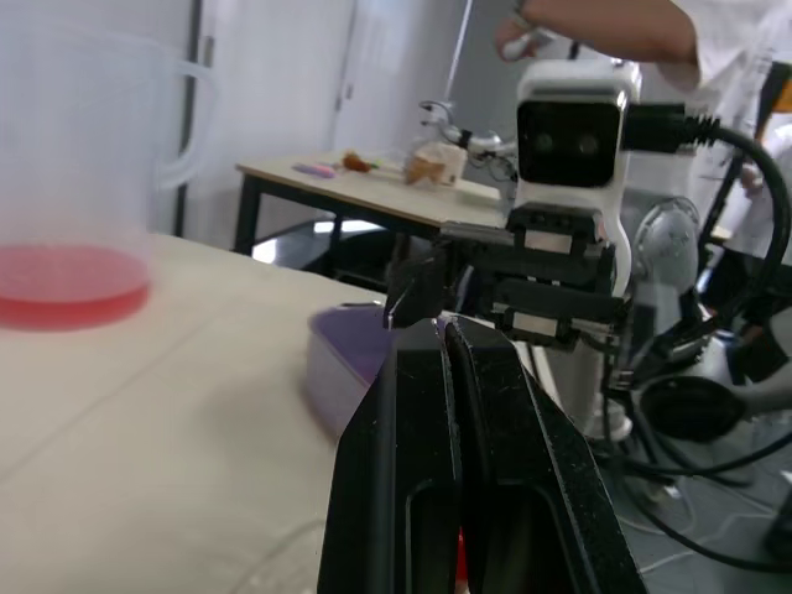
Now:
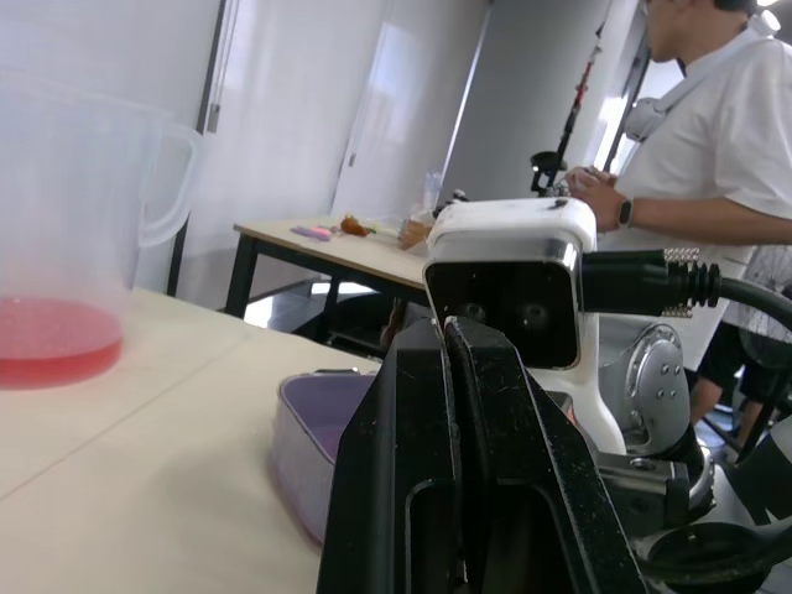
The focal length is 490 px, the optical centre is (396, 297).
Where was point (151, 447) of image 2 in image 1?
[193, 380]
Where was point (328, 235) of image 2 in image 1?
[331, 172]
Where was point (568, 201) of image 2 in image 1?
moved
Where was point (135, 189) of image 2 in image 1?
[151, 132]
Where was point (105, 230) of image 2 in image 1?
[126, 175]
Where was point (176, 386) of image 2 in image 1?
[206, 324]
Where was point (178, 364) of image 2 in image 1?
[205, 303]
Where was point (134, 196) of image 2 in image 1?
[150, 138]
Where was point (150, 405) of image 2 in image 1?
[185, 342]
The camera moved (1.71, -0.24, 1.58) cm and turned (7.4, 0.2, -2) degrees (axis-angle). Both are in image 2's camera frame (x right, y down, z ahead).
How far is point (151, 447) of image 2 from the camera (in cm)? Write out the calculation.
Match in image 1: (193, 380)
Lens distortion: small
Without the rotation = (193, 380) rotated by (-7.4, -0.2, 2) degrees = (181, 440)
Shift in x = 181 − 151 = 30 px
Pixels from centre = 181 − 396 = -215 px
Depth = (focal length × move right − pixels from centre × move ahead) / shift = (490 × 1.71 − (-215) × 1.58) / 30 = (837.9 − (-339.7)) / 30 = 1177.6 / 30 = 39.3 cm
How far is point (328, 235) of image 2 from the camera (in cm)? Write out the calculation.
Match in image 1: (331, 172)
Lens distortion: small
Without the rotation = (331, 172) rotated by (-7.4, -0.2, 2) degrees = (334, 235)
Shift in x = 334 − 328 = 6 px, too small to triangulate
Depth by eye ≈ 152.8 cm
